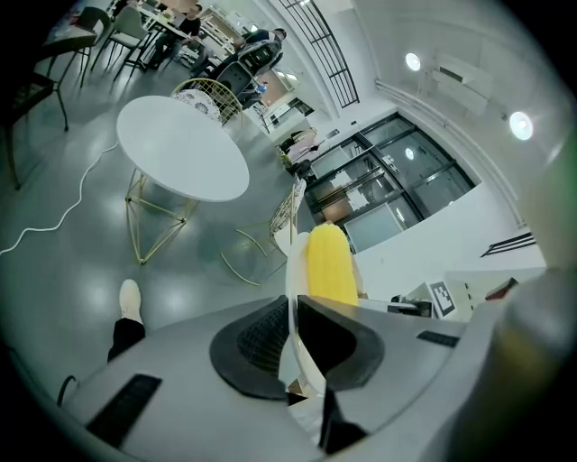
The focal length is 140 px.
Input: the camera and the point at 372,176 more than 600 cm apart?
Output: no
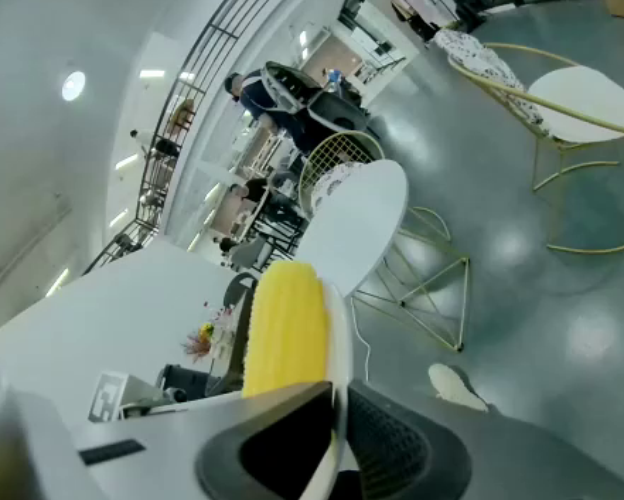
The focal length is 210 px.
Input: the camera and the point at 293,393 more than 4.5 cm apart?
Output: yes
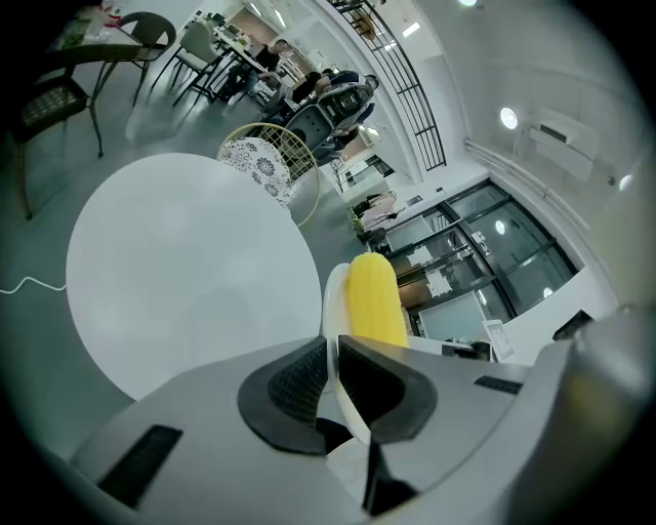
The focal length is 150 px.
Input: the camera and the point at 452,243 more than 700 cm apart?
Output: no
